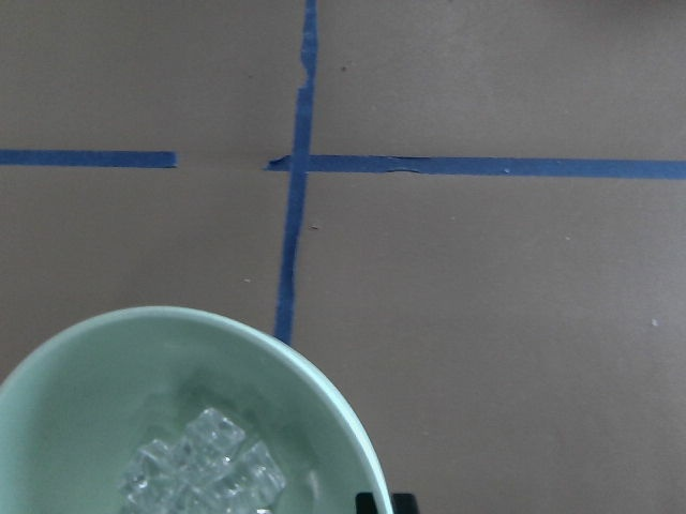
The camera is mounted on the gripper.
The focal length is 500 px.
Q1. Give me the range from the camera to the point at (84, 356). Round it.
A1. ~18 cm

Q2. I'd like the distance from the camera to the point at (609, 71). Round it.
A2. ~27 cm

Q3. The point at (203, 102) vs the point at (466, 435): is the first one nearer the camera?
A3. no

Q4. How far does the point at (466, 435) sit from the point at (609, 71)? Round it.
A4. ~21 cm

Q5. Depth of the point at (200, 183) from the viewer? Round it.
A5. ~28 cm

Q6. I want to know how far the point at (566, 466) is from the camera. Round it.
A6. ~24 cm

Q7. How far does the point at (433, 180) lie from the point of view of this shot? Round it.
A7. ~27 cm

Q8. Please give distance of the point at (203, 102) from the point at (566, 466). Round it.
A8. ~28 cm

